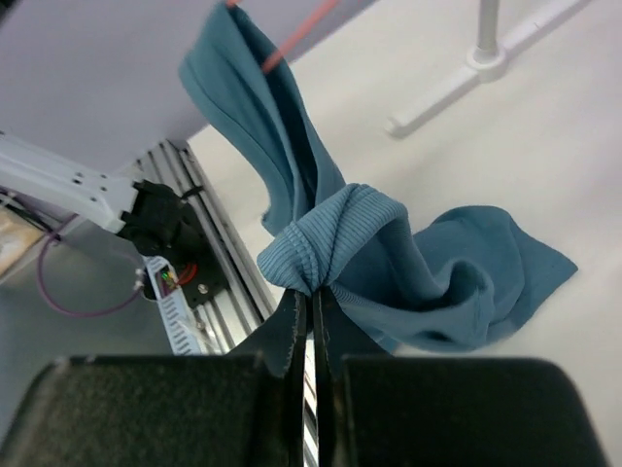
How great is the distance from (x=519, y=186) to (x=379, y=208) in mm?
411

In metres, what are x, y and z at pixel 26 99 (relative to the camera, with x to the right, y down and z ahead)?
(-0.484, -0.232, 0.632)

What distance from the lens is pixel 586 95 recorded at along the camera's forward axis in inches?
19.76

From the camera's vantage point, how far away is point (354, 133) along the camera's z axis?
0.618 meters

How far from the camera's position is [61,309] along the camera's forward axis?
676 mm

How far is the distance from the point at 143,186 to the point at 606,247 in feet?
1.842

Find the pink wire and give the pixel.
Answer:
(296, 38)

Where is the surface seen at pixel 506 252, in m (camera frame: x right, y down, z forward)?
(0.218, 0.017, 0.431)

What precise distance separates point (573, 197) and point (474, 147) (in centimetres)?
13.9

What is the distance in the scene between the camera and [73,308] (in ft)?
2.185

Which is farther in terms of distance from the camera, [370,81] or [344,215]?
[370,81]

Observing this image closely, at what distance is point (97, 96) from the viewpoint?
681 millimetres

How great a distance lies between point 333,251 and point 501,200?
0.417 m

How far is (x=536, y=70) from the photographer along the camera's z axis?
548mm

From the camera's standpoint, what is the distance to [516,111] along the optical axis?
0.529 m

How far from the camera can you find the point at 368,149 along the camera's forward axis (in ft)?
1.941

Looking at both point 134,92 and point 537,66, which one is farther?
point 134,92

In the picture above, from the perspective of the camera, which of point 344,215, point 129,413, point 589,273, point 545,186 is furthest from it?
point 545,186
